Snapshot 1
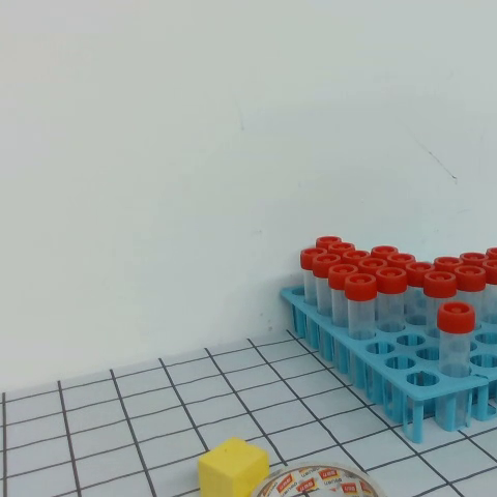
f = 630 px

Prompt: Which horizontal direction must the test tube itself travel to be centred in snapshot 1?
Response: Left.

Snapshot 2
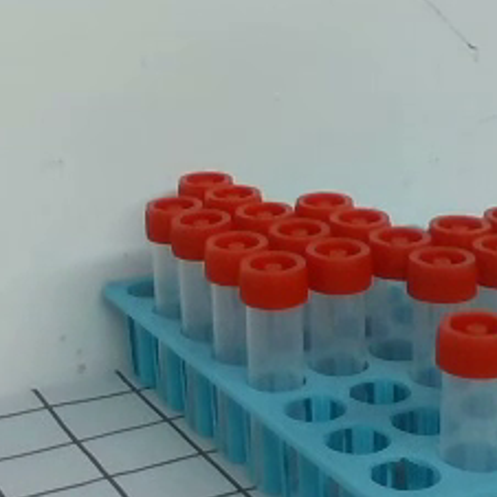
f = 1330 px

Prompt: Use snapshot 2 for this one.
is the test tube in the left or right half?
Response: Right.

